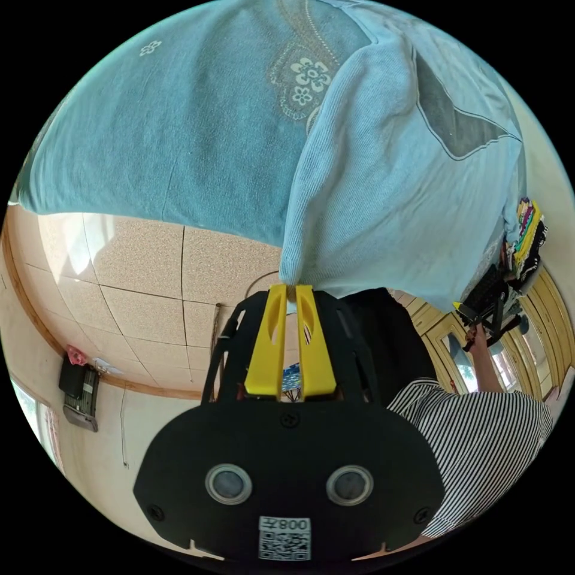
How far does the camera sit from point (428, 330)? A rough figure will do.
1482 mm.

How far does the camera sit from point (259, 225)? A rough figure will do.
181 mm.

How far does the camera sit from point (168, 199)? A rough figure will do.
130 mm.

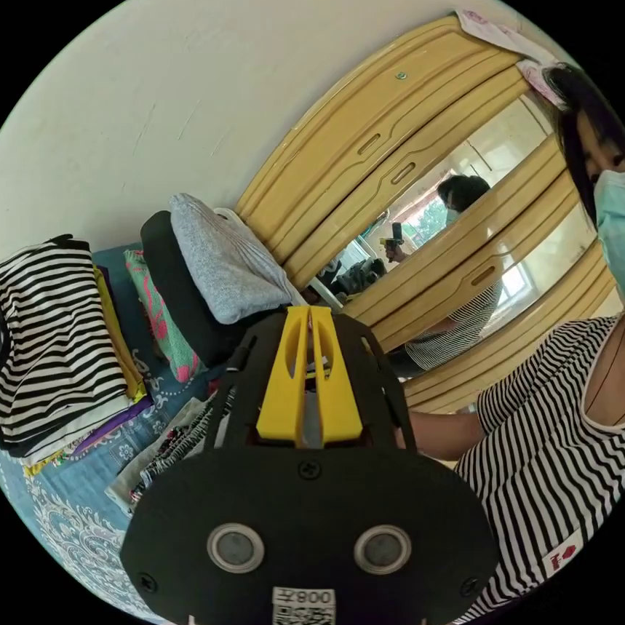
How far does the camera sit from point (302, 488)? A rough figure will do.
42 mm.

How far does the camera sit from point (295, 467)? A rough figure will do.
47 mm.

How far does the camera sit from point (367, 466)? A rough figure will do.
47 mm.

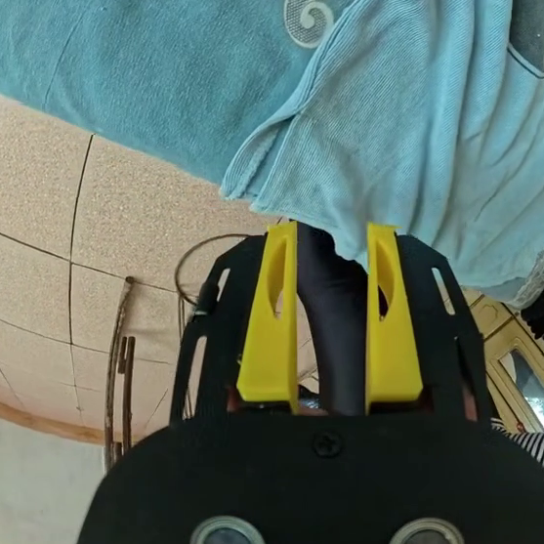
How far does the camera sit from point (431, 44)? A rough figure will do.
130 mm.

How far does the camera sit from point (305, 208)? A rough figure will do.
226 mm.

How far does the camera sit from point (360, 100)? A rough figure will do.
163 mm.

